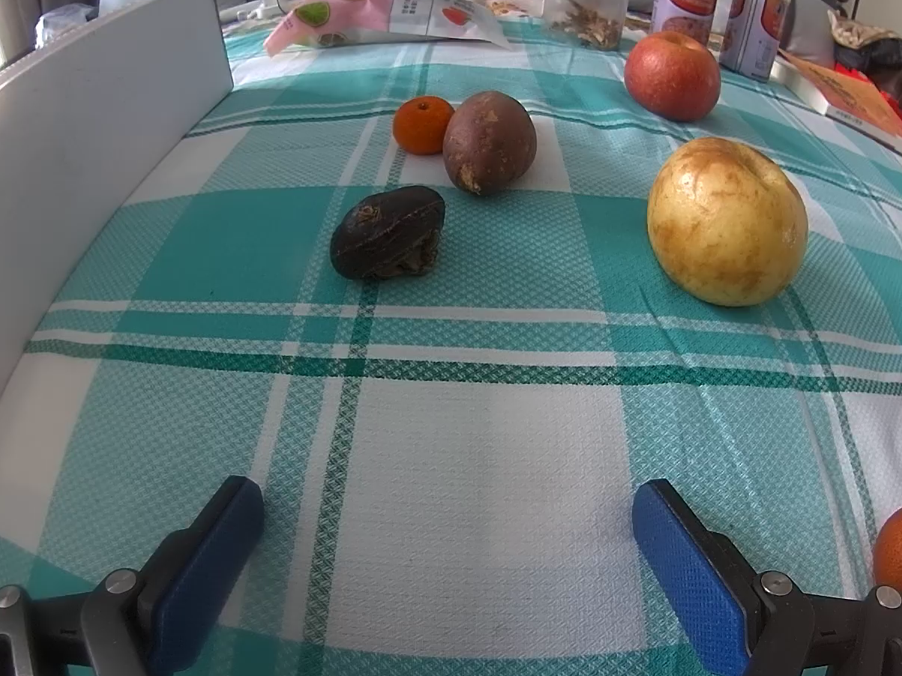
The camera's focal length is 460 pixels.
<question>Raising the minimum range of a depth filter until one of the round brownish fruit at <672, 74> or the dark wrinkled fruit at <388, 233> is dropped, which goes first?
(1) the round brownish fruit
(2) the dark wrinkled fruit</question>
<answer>(2)</answer>
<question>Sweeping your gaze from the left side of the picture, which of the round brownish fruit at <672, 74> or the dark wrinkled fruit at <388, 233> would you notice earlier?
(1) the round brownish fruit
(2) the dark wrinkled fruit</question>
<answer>(2)</answer>
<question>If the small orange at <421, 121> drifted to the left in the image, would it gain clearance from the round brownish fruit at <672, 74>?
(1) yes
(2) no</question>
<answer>(1)</answer>
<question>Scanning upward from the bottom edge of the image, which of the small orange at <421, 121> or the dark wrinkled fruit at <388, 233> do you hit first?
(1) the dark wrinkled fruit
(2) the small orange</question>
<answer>(1)</answer>
